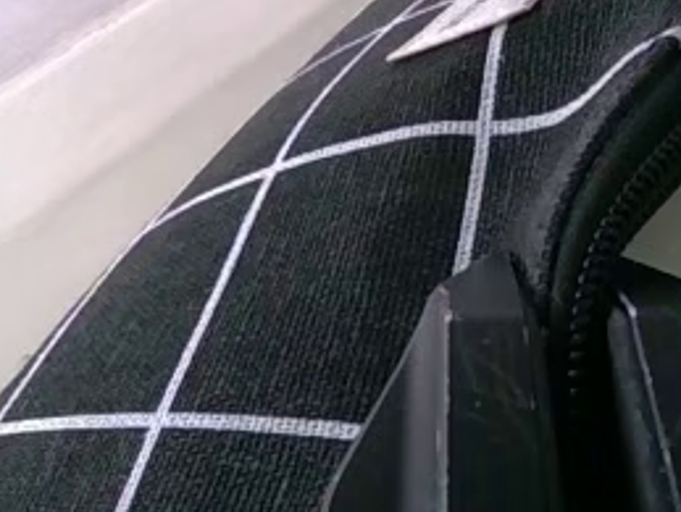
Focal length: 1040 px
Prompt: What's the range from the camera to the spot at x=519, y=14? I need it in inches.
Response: 5.7 in

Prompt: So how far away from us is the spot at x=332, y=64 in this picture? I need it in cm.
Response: 18.0 cm

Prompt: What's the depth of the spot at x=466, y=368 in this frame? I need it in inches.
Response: 2.8 in

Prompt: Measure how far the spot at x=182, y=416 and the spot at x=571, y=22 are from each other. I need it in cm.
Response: 7.0 cm

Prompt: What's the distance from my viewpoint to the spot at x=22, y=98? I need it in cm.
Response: 23.5 cm

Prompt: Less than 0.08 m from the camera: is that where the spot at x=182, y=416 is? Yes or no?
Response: no

